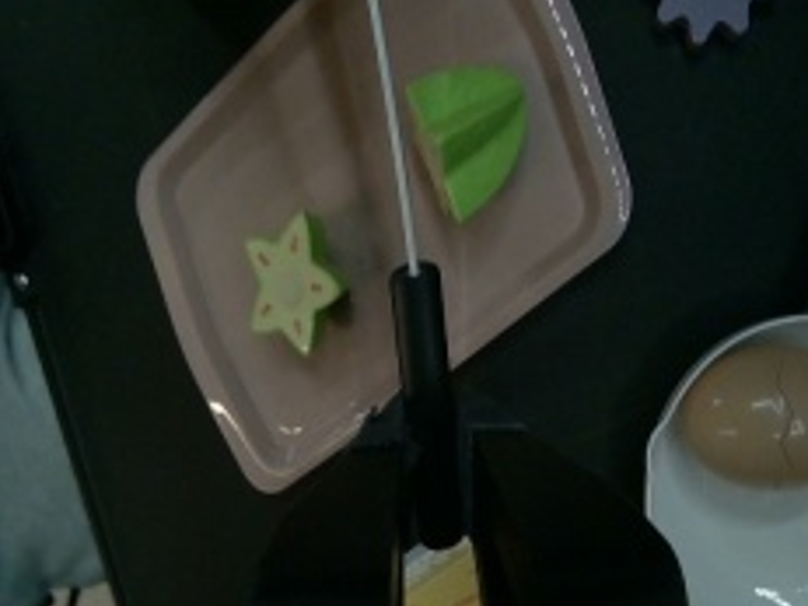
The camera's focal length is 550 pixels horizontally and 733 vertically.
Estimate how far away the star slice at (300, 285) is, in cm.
25.3
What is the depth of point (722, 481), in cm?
23.1
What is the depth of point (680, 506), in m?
0.233
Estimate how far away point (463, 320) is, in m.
0.255
